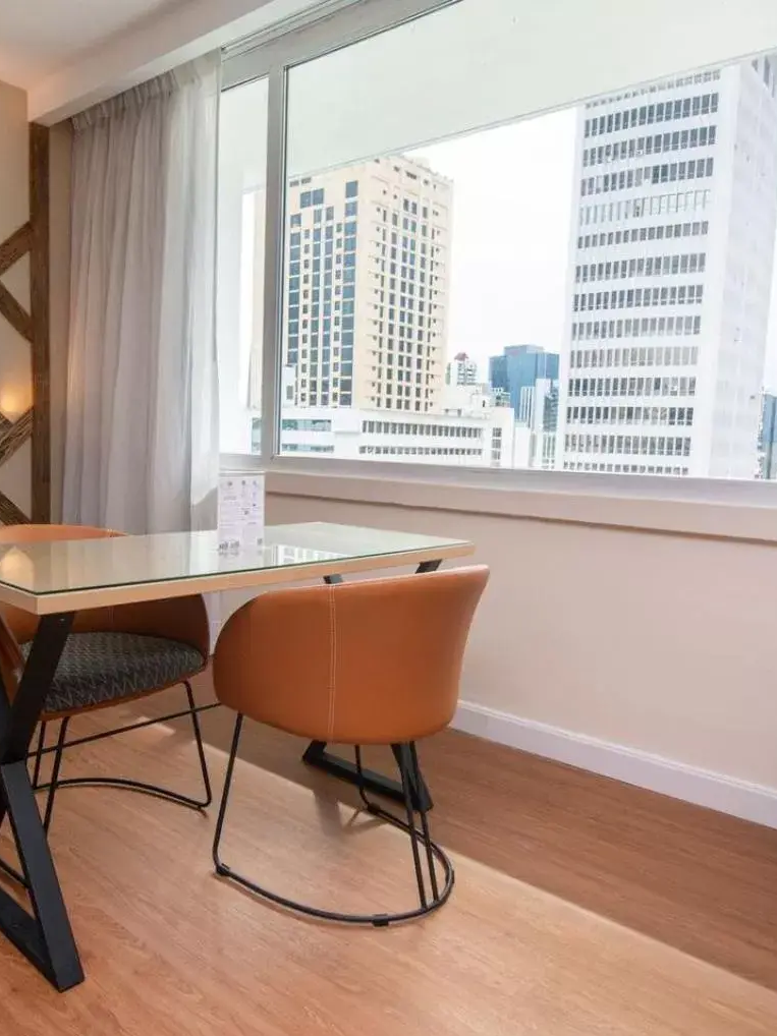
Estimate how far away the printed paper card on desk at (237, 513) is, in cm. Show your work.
Edges: (239, 472), (239, 553)
Actual size ≈ 20.5 cm
Size in the image = 553 - 472 = 81 px
Focal length ≈ 860 px
Distance from the camera = focal length × actual size / size in the image = 860 × 20.5 / 81 = 217.7 cm
